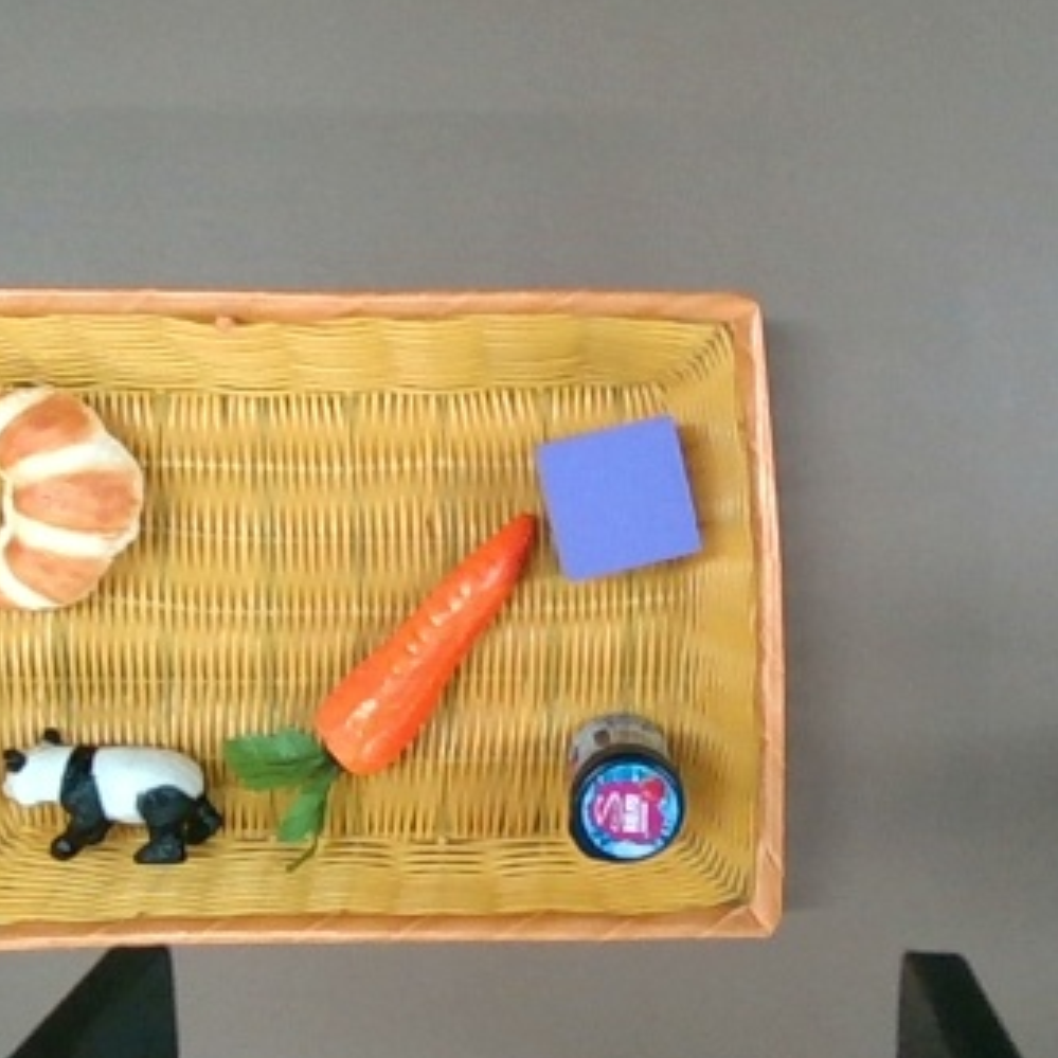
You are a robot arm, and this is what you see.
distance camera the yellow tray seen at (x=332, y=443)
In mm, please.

583

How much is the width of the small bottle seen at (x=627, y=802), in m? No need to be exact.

0.05

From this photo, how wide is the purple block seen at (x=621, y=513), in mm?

61

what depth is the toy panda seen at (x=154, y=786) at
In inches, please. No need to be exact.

22

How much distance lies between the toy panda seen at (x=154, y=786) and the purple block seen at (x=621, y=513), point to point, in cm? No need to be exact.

24

